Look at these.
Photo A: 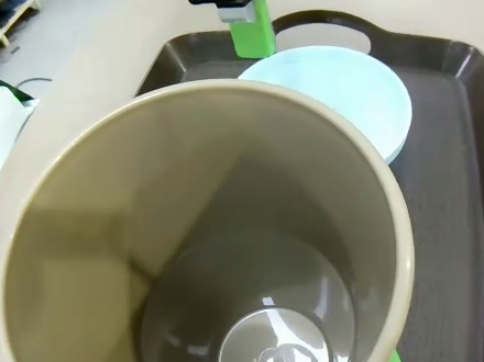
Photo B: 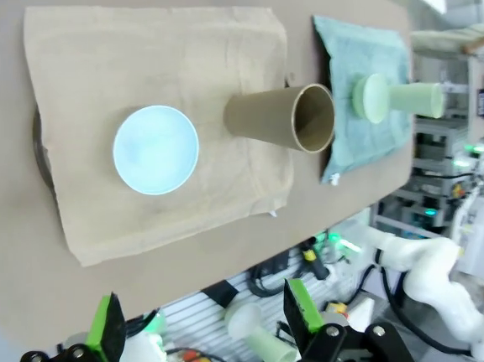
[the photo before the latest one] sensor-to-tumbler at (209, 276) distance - 15.2 centimetres
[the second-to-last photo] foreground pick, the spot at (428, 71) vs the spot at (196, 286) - The spot at (196, 286)
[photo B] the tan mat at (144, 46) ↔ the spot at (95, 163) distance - 17.5 centimetres
